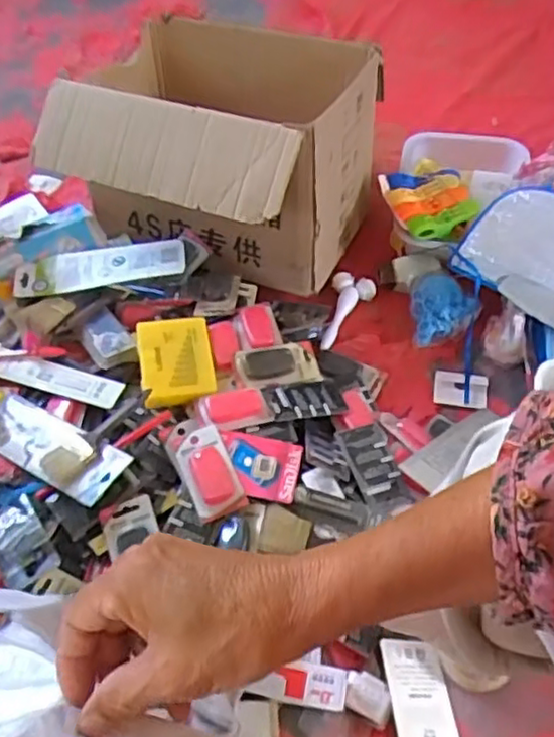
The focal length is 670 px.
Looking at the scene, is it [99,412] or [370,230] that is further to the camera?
[370,230]

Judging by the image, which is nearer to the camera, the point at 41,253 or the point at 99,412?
the point at 99,412

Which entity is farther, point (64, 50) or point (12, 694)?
point (64, 50)

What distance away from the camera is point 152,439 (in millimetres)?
807

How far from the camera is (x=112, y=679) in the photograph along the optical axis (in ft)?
0.96

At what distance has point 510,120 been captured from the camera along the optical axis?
4.280 feet

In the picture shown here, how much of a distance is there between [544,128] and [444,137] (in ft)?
0.84

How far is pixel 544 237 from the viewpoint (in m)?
0.94

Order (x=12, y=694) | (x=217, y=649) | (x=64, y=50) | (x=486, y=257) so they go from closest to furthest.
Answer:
(x=217, y=649)
(x=12, y=694)
(x=486, y=257)
(x=64, y=50)

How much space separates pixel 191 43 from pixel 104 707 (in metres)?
0.99

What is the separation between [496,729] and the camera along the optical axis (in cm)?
69.4

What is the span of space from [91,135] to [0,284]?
0.807ft

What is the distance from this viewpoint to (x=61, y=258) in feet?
3.12

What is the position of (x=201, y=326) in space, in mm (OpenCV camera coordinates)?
(-99, -55, 886)

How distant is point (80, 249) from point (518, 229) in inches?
24.85

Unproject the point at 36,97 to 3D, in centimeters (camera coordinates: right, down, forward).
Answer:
(-48.3, -54.7, 134.9)

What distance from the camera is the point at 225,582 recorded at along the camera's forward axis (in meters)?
0.29

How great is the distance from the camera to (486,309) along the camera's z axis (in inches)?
37.89

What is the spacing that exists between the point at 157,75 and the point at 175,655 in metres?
0.94

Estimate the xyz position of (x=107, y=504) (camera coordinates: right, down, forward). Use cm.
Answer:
(-18.7, 15.0, 75.1)

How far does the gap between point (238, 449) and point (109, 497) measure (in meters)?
0.15

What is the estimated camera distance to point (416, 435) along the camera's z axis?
2.820 ft

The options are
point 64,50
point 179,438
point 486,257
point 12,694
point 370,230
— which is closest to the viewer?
point 12,694
